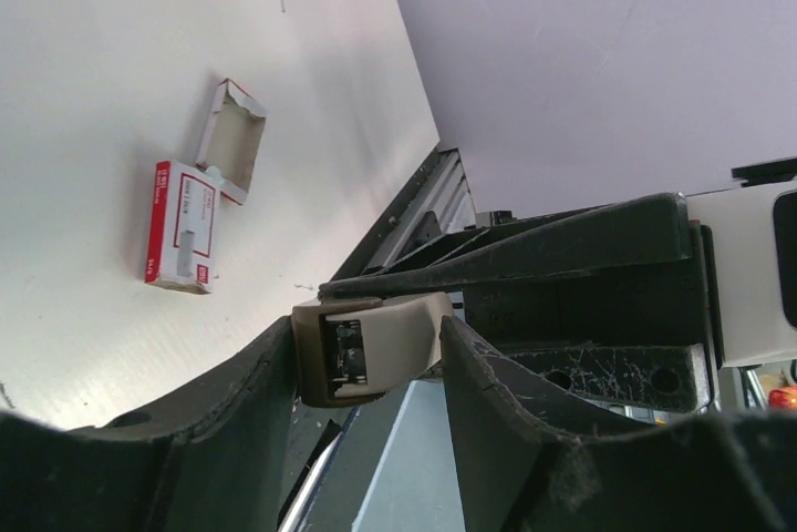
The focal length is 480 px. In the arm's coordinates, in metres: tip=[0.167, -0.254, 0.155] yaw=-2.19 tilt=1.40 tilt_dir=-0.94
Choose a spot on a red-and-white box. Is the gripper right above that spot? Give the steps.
Red-and-white box: pixel (179, 227)
Going straight down, the gripper lands at: (89, 358)
Offset right in the image ≈ 0.026 m
Offset up in the image ≈ 0.071 m
Image right, in the arm's axes = (cos(yaw), sin(yaw)) = (cos(-2.19), sin(-2.19)) = (-0.580, -0.814)
Image up, in the arm's axes = (-sin(yaw), cos(yaw)) = (0.814, -0.580)
Move = offset right × image right + offset up × image up = 0.026 × (-0.580, -0.814) + 0.071 × (0.814, -0.580) = (0.043, -0.062) m
Target = tip + move = (0.167, -0.254) + (0.043, -0.062) = (0.210, -0.316) m
Distance to move = √(0.043² + (-0.062)²) = 0.075 m
Lined up (within 0.02 m)? 0.075 ≥ 0.02, so no
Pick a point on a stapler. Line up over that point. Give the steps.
Stapler: pixel (390, 334)
Going straight down, the gripper lands at: (89, 358)
Offset right in the image ≈ -0.017 m (as if seen from straight overhead; perspective puts the point's pixel right of the landing spot)
Offset up in the image ≈ -0.007 m (as if seen from straight overhead; perspective puts the point's pixel above the landing spot)
Image right, in the arm's axes = (cos(yaw), sin(yaw)) = (cos(-2.19), sin(-2.19)) = (-0.580, -0.814)
Image up, in the arm's axes = (-sin(yaw), cos(yaw)) = (0.814, -0.580)
Move = offset right × image right + offset up × image up = -0.017 × (-0.580, -0.814) + (-0.007) × (0.814, -0.580) = (0.004, 0.018) m
Target = tip + move = (0.167, -0.254) + (0.004, 0.018) = (0.171, -0.236) m
Distance to move = √(0.004² + 0.018²) = 0.018 m
Lined up already (within 0.02 m)? 0.018 < 0.02, so yes
